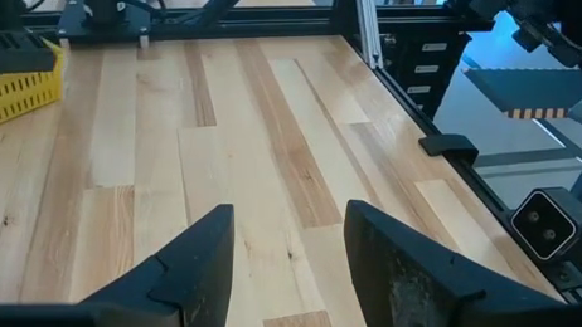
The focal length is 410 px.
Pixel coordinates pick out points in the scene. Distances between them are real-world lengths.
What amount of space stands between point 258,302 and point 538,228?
0.233 meters

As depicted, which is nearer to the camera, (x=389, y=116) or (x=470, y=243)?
(x=470, y=243)

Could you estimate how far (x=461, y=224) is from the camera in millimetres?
378

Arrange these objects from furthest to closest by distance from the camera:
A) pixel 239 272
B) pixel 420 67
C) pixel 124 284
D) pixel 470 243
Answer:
pixel 420 67
pixel 470 243
pixel 239 272
pixel 124 284

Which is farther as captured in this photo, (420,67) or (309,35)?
(420,67)

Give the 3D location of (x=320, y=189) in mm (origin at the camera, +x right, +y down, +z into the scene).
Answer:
(27, 24, 391)

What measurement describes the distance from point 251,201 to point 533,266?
0.240 metres

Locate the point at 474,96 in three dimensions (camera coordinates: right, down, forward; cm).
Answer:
(97.3, -36.3, 224.3)

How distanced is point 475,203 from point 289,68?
288 mm

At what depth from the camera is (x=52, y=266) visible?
0.961 feet

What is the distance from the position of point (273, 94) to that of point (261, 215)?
0.640 feet

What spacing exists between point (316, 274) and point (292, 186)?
0.095m

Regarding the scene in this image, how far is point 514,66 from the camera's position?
2.549 meters

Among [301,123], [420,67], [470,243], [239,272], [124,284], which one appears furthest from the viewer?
[420,67]

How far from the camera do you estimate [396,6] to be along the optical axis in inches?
28.09

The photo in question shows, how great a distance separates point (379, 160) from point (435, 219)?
8.4 cm

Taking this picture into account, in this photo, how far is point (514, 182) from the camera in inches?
69.04

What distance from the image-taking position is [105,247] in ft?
1.021

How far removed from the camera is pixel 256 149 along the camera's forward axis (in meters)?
0.422

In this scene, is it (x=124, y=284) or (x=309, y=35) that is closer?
(x=124, y=284)

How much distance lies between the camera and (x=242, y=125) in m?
0.450

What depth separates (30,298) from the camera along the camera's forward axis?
0.272m

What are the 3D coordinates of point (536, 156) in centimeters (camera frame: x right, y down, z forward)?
(109.0, -3.4, 190.6)
